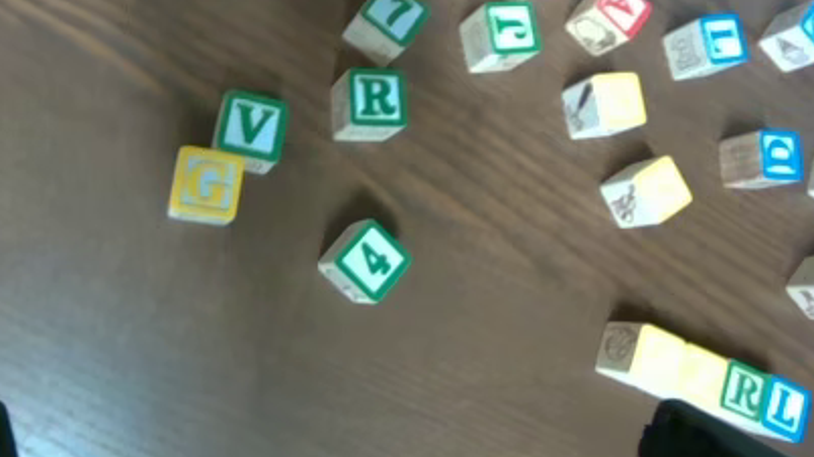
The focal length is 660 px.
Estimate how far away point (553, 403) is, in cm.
36.4
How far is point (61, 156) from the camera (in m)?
0.31
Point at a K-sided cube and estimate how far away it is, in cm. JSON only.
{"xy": [800, 41], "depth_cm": 41.7}
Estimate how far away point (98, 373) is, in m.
0.30
